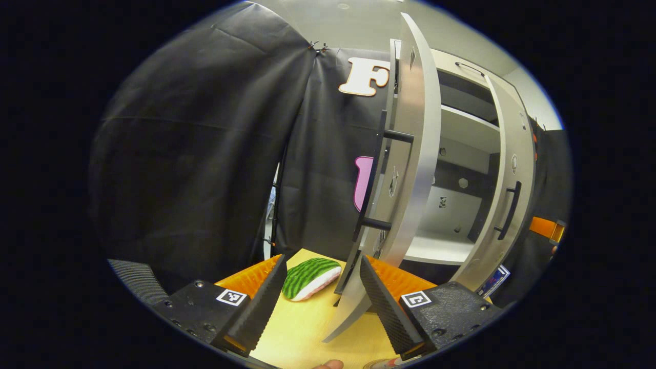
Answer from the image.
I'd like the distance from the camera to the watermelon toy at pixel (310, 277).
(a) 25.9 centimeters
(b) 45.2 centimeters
(b) 45.2 centimeters
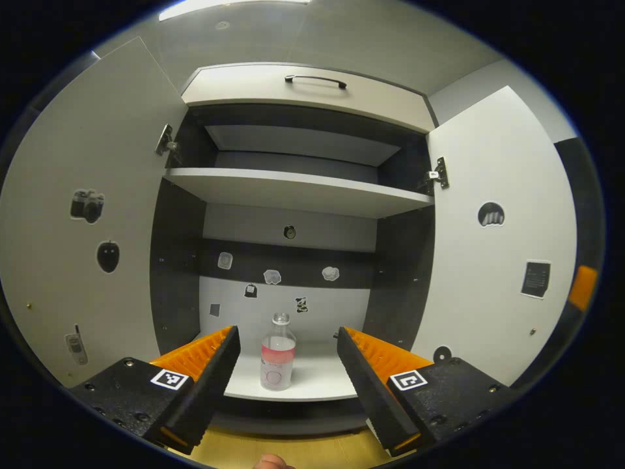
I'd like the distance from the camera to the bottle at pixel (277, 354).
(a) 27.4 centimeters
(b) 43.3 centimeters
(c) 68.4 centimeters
(a) 27.4 centimeters
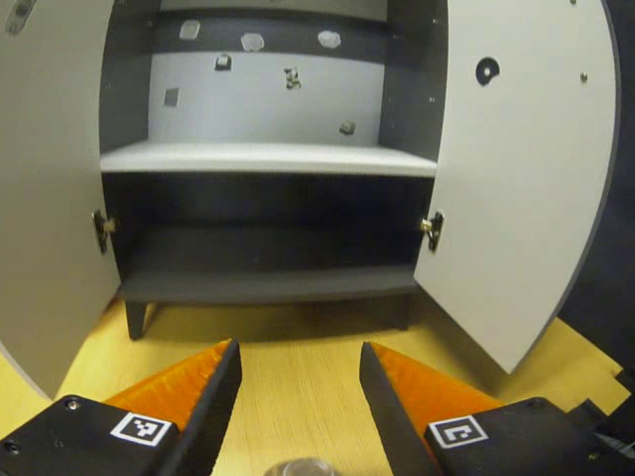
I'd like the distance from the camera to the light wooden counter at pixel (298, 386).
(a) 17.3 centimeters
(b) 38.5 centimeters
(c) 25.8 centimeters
(b) 38.5 centimeters
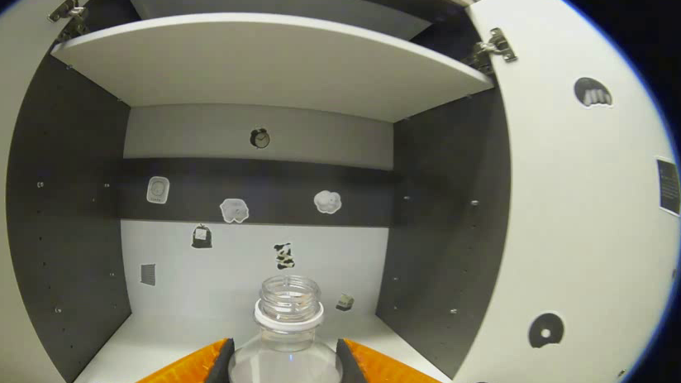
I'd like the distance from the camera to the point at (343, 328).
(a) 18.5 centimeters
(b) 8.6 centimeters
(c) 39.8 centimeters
(c) 39.8 centimeters
